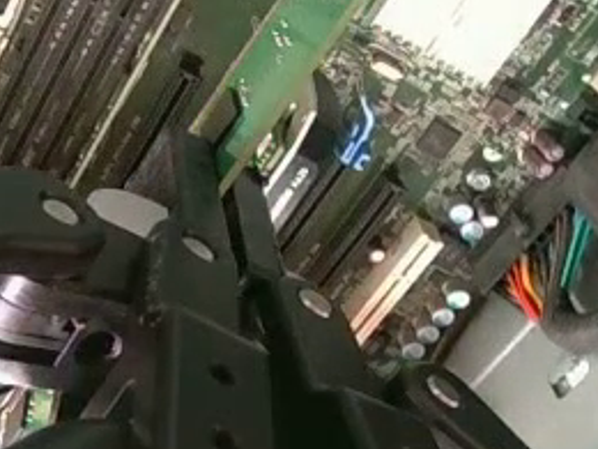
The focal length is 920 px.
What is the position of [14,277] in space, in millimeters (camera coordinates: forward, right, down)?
(107, -34, 6)

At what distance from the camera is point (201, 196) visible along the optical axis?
143 millimetres

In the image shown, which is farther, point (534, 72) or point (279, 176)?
point (534, 72)

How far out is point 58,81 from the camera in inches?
11.68

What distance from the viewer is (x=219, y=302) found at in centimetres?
11.5

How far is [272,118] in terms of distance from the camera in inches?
6.23

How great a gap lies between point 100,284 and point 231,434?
0.037 m

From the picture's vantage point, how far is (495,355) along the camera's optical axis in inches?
13.40

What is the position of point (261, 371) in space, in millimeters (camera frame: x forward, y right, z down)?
(100, -4, 16)

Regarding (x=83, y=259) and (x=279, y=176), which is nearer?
(x=83, y=259)

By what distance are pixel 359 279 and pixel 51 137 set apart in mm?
125

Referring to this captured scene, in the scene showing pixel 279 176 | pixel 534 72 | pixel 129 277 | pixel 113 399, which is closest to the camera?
pixel 113 399

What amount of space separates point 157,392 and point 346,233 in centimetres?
24.6

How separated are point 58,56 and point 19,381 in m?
0.206

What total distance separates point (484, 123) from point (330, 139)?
93 mm

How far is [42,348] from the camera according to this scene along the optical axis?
0.111m

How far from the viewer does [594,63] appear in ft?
1.040

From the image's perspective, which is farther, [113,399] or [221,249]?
[221,249]

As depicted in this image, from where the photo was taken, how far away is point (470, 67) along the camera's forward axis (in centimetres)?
30.2

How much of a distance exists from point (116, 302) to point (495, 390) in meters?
0.238

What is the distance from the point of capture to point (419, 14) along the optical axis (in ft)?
0.958

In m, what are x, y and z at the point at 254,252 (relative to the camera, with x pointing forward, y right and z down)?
(0.141, -0.007, 0.004)

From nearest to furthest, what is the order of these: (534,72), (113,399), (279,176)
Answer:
(113,399) < (279,176) < (534,72)
